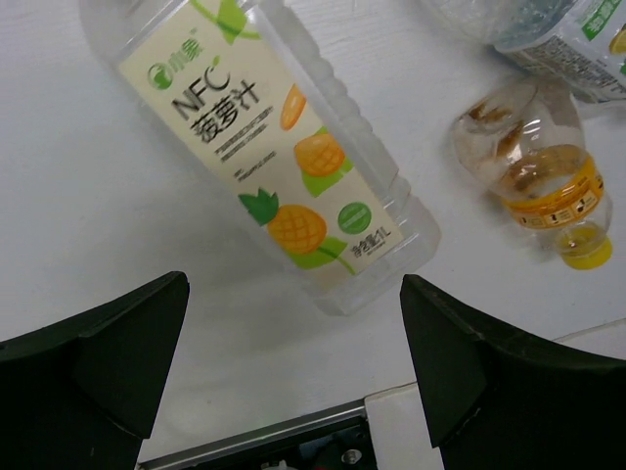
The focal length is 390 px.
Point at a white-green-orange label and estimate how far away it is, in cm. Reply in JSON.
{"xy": [205, 70], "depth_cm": 14.9}
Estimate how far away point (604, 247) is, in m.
0.263
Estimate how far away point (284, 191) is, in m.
0.175
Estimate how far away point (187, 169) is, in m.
0.241
